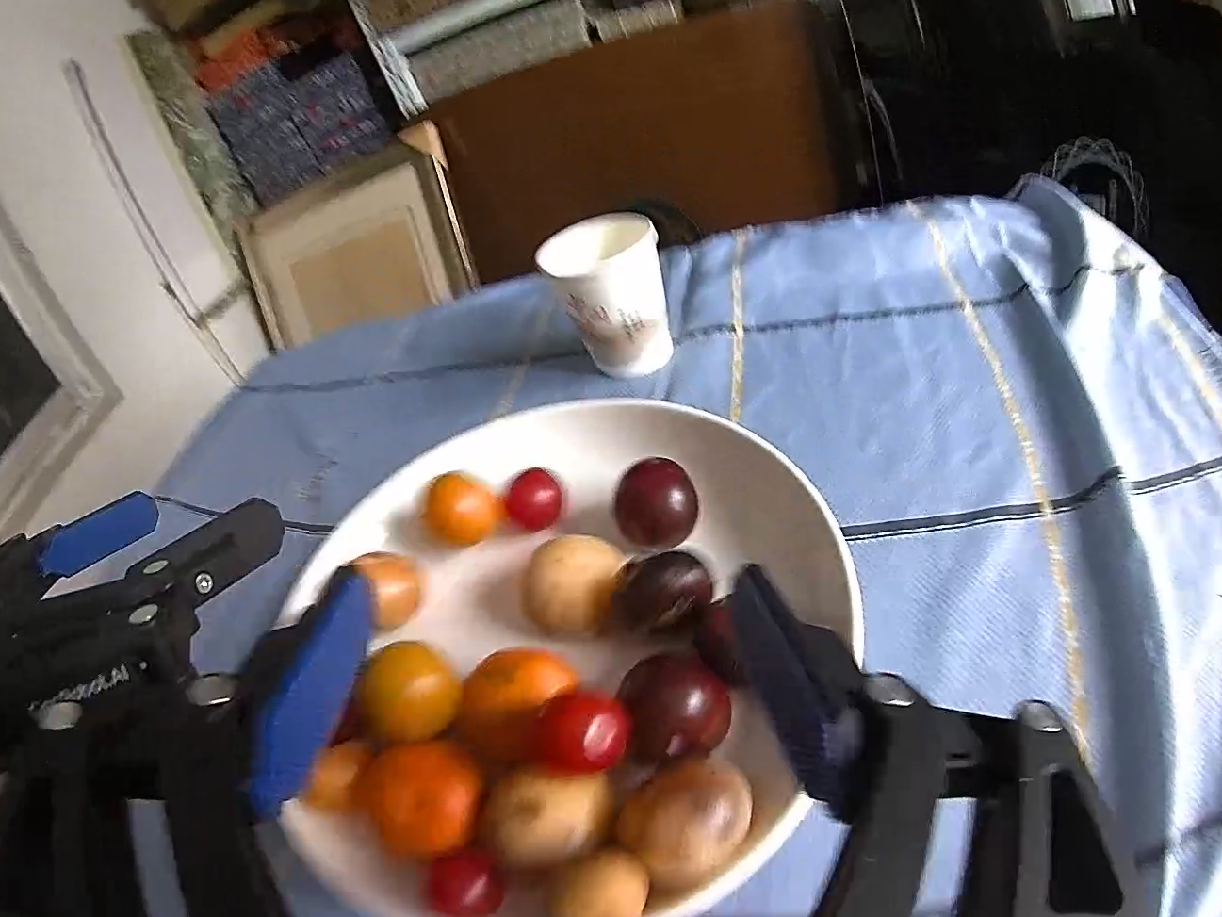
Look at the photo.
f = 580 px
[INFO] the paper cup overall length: 10.6 cm.
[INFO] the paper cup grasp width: 6.2 cm.
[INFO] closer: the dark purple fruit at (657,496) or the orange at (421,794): The orange.
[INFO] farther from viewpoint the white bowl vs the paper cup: The paper cup.
